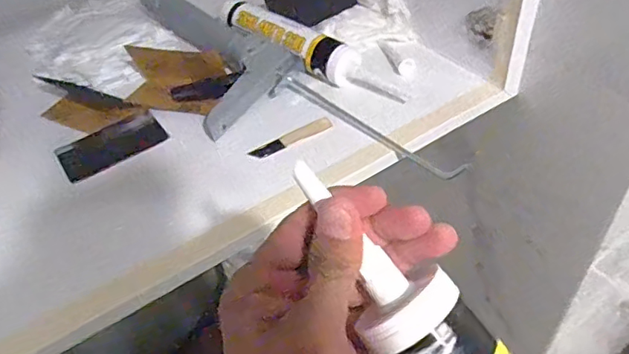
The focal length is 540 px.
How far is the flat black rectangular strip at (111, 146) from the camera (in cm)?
61.5
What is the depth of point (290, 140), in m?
0.594
